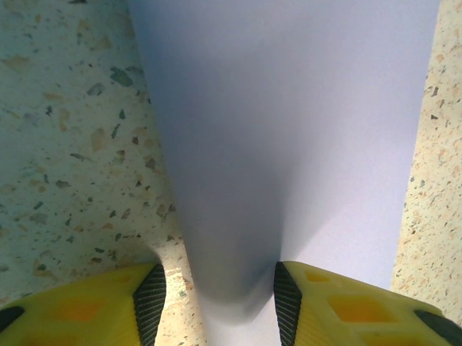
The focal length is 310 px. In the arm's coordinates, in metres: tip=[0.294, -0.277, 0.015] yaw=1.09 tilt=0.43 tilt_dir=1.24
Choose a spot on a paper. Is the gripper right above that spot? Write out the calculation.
Paper: at (286, 76)
Spot straight below the gripper: (213, 269)
Error right in the picture ≈ 0.021 m
Error up in the picture ≈ 0.056 m
Picture right, in the arm's axes = (cos(yaw), sin(yaw)) = (cos(1.09), sin(1.09)) = (0.462, 0.887)
Picture up, in the arm's axes = (-sin(yaw), cos(yaw)) = (-0.887, 0.462)
Move = error right × picture right + error up × picture up = 0.021 × (0.462, 0.887) + 0.056 × (-0.887, 0.462) = (-0.040, 0.044) m
New position = tip + move = (0.294, -0.277) + (-0.040, 0.044) = (0.254, -0.233) m
Distance to move = √((-0.040)² + 0.044²) = 0.059 m
Lined up (within 0.02 m)? 0.059 ≥ 0.02, so no
